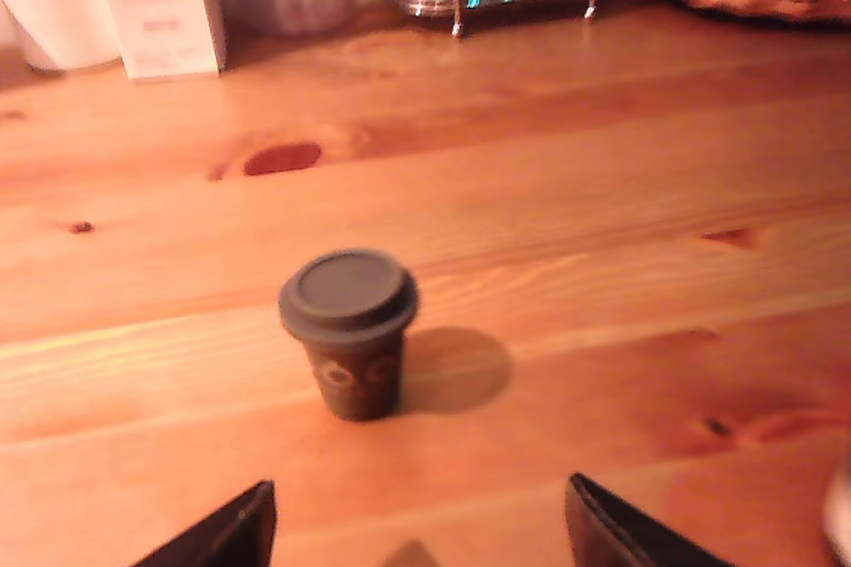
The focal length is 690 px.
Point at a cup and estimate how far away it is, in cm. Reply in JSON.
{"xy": [349, 304], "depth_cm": 16.6}
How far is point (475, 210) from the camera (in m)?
0.28
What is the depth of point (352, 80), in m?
0.38
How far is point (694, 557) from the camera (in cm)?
9.6
